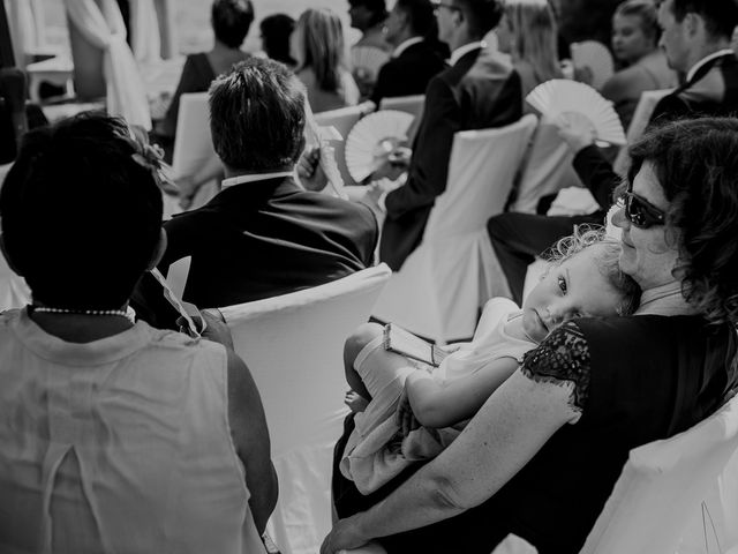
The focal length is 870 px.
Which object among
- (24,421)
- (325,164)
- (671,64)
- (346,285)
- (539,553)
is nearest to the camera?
(24,421)

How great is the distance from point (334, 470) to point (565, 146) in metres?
2.60

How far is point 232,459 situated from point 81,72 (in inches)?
232

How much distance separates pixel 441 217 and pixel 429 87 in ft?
1.94

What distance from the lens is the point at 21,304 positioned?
11.0ft

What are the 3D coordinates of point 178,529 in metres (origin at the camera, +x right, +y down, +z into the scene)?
(-0.28, 0.37, 1.28)

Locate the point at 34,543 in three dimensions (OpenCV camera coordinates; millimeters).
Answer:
(-490, 389, 1269)

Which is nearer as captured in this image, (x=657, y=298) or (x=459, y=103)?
(x=657, y=298)

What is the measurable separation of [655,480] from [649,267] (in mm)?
357

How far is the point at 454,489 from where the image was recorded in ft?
4.77

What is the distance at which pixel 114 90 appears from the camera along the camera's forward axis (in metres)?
6.16

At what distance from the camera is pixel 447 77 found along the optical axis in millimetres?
3811

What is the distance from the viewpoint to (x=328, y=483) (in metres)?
2.33

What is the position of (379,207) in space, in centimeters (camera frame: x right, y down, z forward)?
(5, -35, 430)

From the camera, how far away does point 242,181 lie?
228 centimetres

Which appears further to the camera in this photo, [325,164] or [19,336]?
[325,164]

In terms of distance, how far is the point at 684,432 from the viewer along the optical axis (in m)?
1.42

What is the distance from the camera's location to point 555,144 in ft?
13.4

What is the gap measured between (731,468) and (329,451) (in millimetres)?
1008

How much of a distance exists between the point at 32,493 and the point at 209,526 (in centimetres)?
26

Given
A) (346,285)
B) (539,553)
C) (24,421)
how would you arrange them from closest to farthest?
(24,421), (539,553), (346,285)

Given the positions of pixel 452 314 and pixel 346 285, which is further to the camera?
pixel 452 314

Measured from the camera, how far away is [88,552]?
1.26 metres
